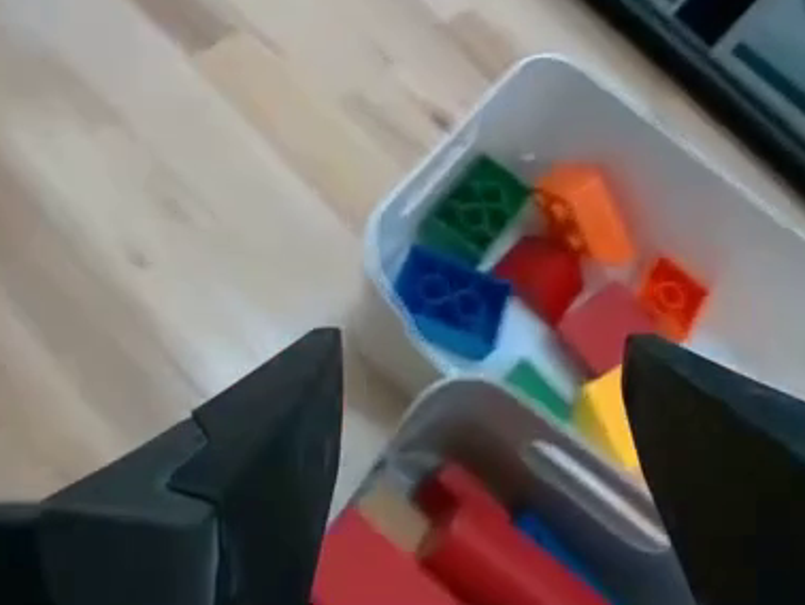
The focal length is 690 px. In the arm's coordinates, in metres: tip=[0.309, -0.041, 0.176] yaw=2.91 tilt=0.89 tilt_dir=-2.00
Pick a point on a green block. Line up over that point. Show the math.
Green block: at (465, 224)
Where the gripper would land: (356, 496)
Error right in the image ≈ 0.045 m
Error up in the image ≈ 0.119 m
Image right, in the arm's axes = (cos(yaw), sin(yaw)) = (cos(2.91), sin(2.91)) = (-0.973, 0.230)
Image up, in the arm's axes = (-sin(yaw), cos(yaw)) = (-0.230, -0.973)
Move = error right · image right + error up · image up = 0.045 · (-0.973, 0.230) + 0.119 · (-0.230, -0.973) = (-0.071, -0.105) m
Goal = tip + move = (0.309, -0.041) + (-0.071, -0.105) = (0.238, -0.146) m
Distance to move = √((-0.071)² + (-0.105)²) = 0.127 m
Already lined up (within 0.02 m)? 0.127 ≥ 0.02, so no
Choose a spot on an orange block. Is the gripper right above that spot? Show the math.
Orange block: at (573, 197)
Where the gripper would land: (356, 496)
Error right in the image ≈ 0.087 m
Error up in the image ≈ 0.126 m
Image right, in the arm's axes = (cos(yaw), sin(yaw)) = (cos(2.91), sin(2.91)) = (-0.973, 0.230)
Image up, in the arm's axes = (-sin(yaw), cos(yaw)) = (-0.230, -0.973)
Move = error right · image right + error up · image up = 0.087 · (-0.973, 0.230) + 0.126 · (-0.230, -0.973) = (-0.114, -0.103) m
Goal = tip + move = (0.309, -0.041) + (-0.114, -0.103) = (0.195, -0.144) m
Distance to move = √((-0.114)² + (-0.103)²) = 0.154 m
Lined up (within 0.02 m)? 0.154 ≥ 0.02, so no
